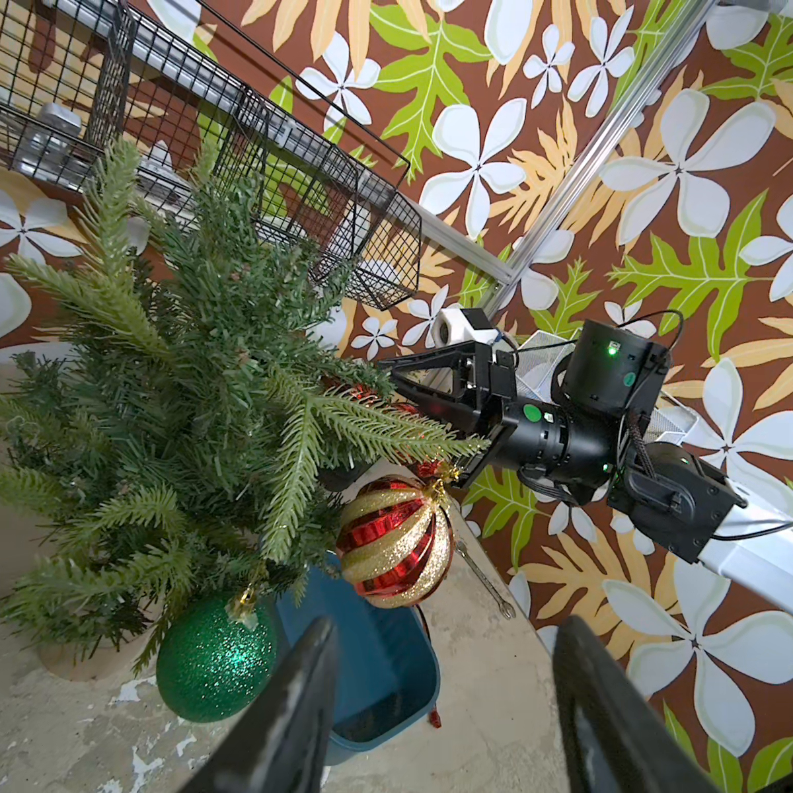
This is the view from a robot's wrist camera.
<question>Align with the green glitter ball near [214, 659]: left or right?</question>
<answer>left</answer>
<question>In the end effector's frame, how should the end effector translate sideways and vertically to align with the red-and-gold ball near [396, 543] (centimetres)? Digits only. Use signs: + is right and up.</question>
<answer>(-2.8, -8.9)</answer>
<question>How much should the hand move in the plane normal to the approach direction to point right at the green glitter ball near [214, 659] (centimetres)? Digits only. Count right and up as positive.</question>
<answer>(-11.4, -11.8)</answer>
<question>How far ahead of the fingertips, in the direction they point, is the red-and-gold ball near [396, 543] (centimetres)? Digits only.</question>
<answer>11.8</answer>
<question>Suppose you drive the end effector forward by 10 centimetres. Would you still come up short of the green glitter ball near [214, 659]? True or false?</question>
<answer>false</answer>
